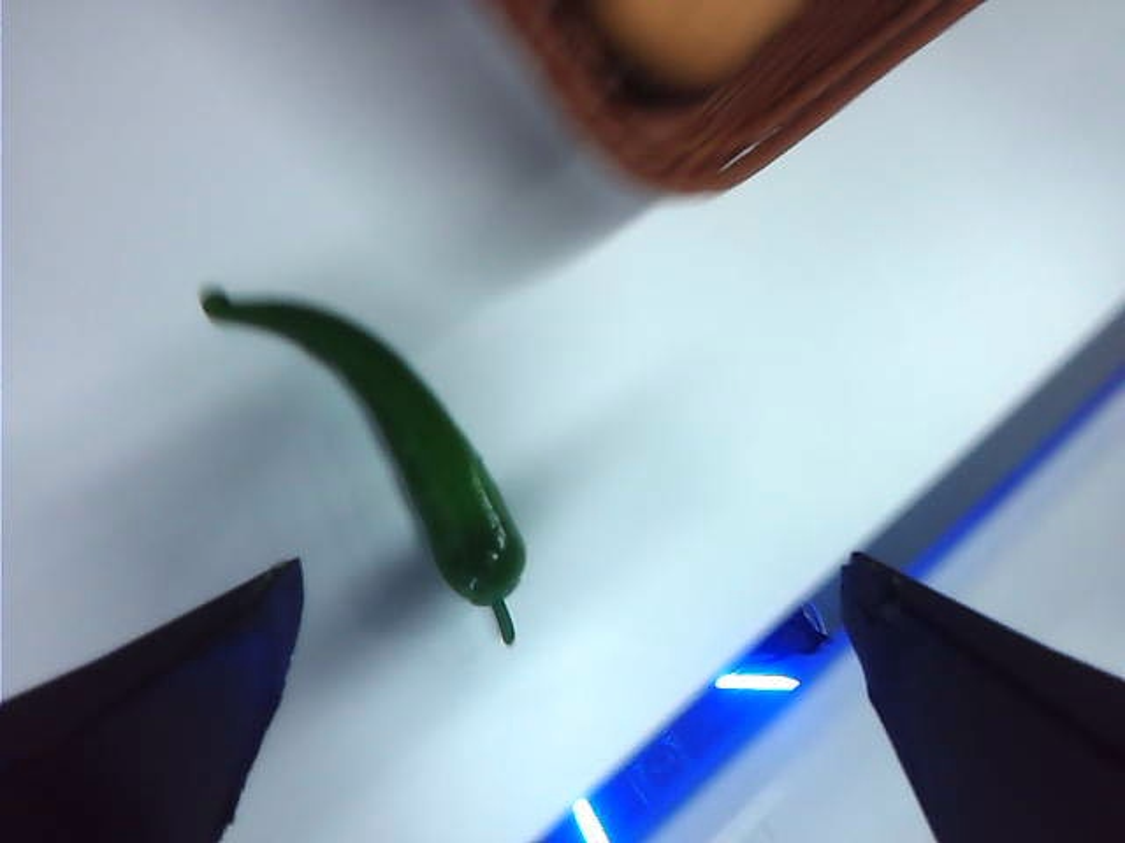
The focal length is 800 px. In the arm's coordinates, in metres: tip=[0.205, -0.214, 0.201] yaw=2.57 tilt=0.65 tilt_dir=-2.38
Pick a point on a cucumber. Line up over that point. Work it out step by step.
Cucumber: pixel (396, 441)
Going straight down, the gripper lands at: (495, 616)
Gap right in the image ≈ -0.038 m
Gap up in the image ≈ 0.061 m
Image right, in the arm's axes = (cos(yaw), sin(yaw)) = (cos(2.57), sin(2.57)) = (-0.841, 0.541)
Image up, in the arm's axes = (-sin(yaw), cos(yaw)) = (-0.541, -0.841)
Move = gap right * image right + gap up * image up = -0.038 * (-0.841, 0.541) + 0.061 * (-0.541, -0.841) = (-0.001, -0.072) m
Target = tip + move = (0.205, -0.214) + (-0.001, -0.072) = (0.204, -0.286) m
Length of the move = sqrt((-0.001)^2 + (-0.072)^2) = 0.072 m
Lined up to begin with (within 0.02 m)? 0.072 >= 0.02, so no
